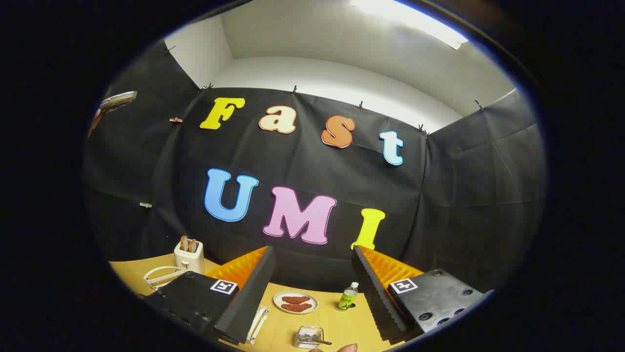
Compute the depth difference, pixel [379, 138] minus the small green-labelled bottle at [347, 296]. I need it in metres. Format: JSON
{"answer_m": 0.513}
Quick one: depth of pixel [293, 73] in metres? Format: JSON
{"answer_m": 1.175}
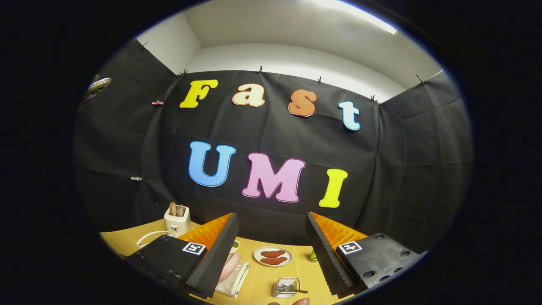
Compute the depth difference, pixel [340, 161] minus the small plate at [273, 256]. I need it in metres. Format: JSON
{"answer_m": 0.349}
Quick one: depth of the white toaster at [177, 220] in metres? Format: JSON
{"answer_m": 0.474}
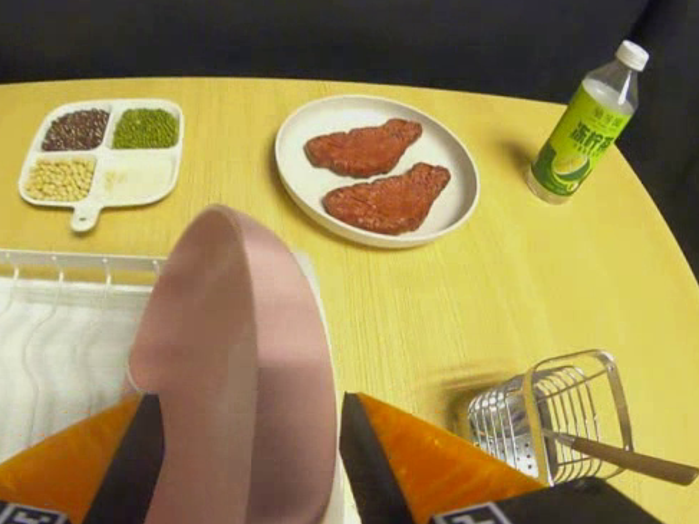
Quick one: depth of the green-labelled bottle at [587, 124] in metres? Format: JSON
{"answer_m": 0.401}
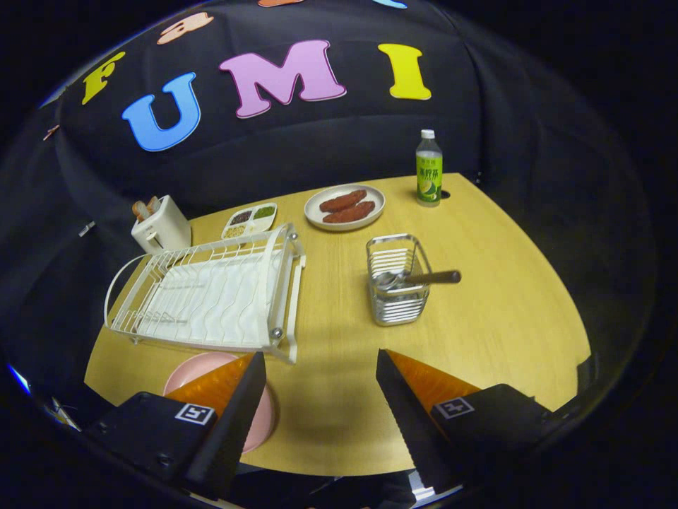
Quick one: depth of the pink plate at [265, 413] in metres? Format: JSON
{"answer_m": 0.217}
